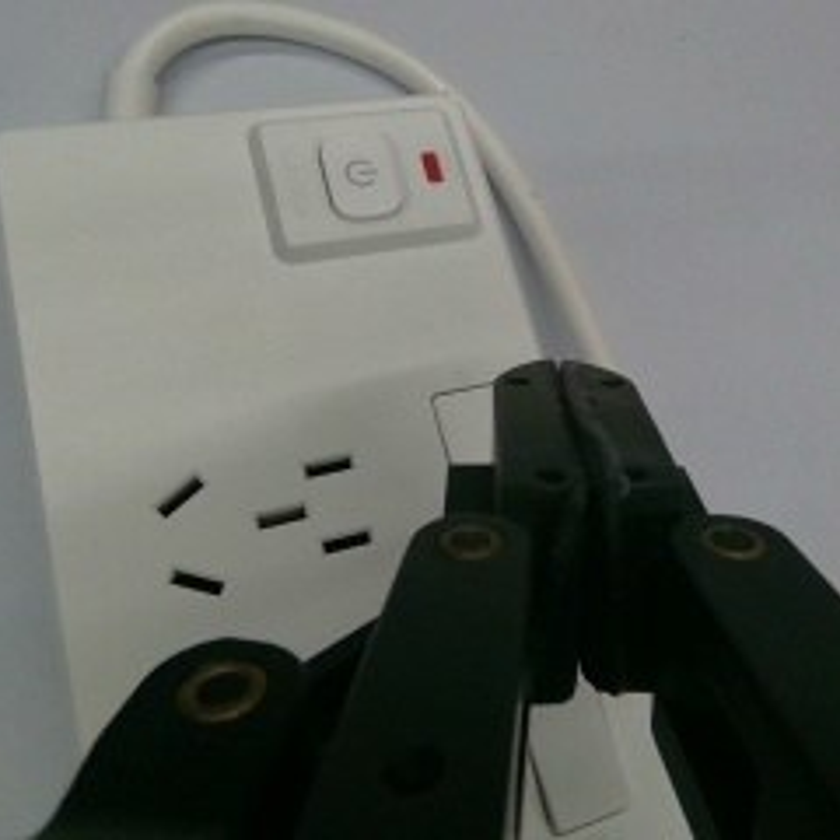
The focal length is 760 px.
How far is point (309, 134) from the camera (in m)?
0.14
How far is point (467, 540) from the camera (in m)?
0.07
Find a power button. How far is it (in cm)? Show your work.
Pixel: (358, 155)
Edge pixels: (328, 184), (396, 168)
Apparent size = sqrt((396 - 328)**2 + (184 - 168)**2) = 70 px
Actual size ~ 1.3 cm
Depth = focal length * actual size / apparent size = 760 * 1.3 / 70 = 14.1 cm
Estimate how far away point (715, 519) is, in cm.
7.8
